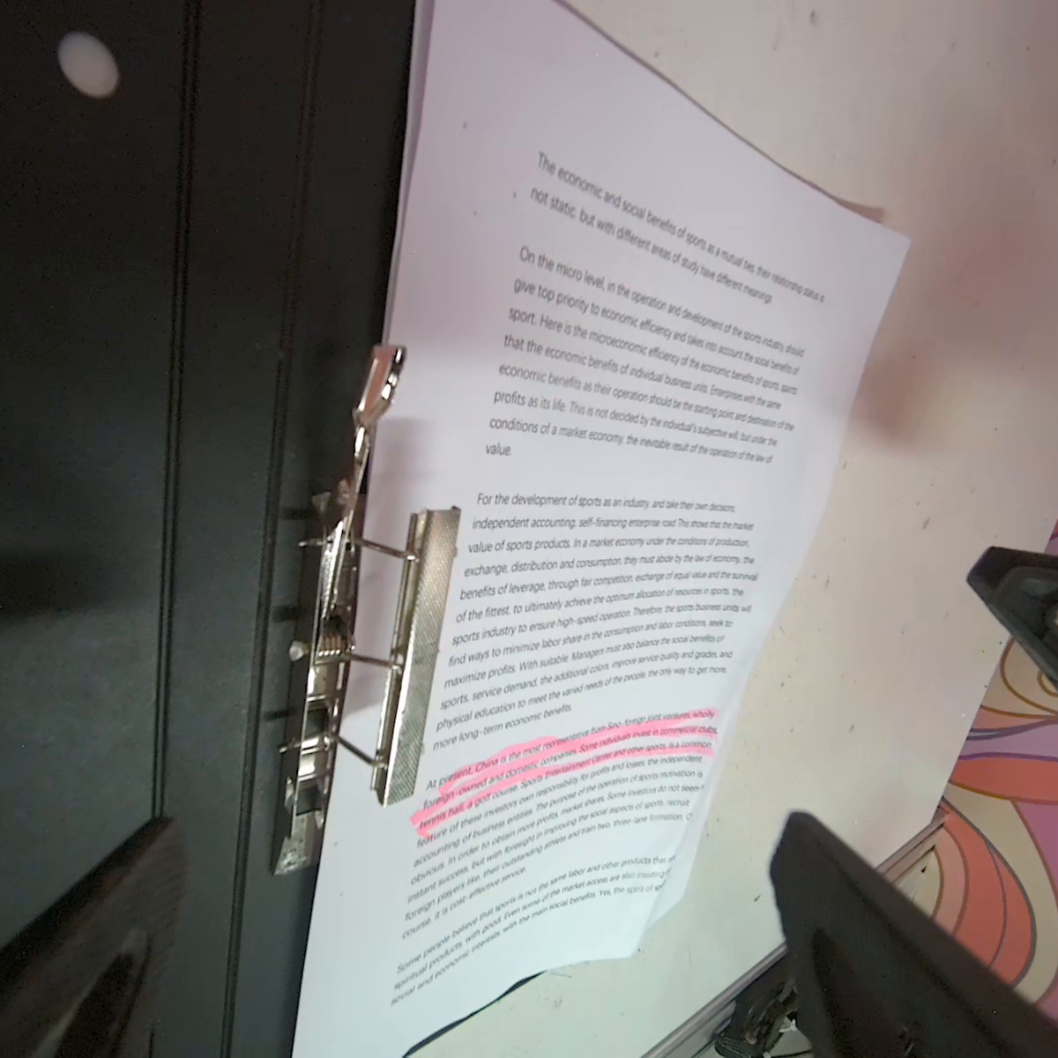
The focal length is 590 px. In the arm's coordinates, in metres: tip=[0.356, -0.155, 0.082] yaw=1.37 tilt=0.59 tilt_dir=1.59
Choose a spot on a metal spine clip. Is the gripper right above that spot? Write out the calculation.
Metal spine clip: at (326, 651)
Going straight down, the gripper lands at: (324, 671)
Gap right in the picture ≈ 0.001 m
Gap up in the picture ≈ 0.005 m
Picture right, in the arm's axes = (cos(yaw), sin(yaw)) = (cos(1.37), sin(1.37)) = (0.199, 0.980)
Picture up, in the arm's axes = (-sin(yaw), cos(yaw)) = (-0.980, 0.199)
Move = gap right · picture right + gap up · picture up = 0.001 · (0.199, 0.980) + 0.005 · (-0.980, 0.199) = (-0.005, 0.002) m
New position = tip + move = (0.356, -0.155) + (-0.005, 0.002) = (0.351, -0.153) m
Length of the move = √((-0.005)² + 0.002²) = 0.005 m
Lined up (within 0.02 m)? 0.005 < 0.02, so yes
